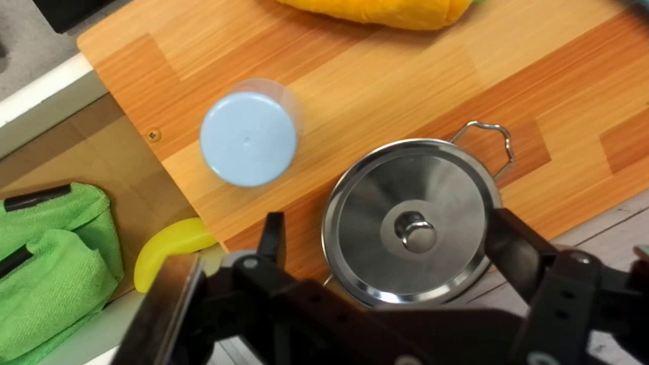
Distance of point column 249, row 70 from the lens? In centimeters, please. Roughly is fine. Roughly 21 centimeters.
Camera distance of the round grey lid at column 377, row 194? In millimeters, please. Approximately 208 millimeters.
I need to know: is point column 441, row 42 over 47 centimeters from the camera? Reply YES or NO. NO
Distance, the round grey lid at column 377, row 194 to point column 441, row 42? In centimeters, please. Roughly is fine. Approximately 9 centimeters.
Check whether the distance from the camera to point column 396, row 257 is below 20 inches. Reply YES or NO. YES
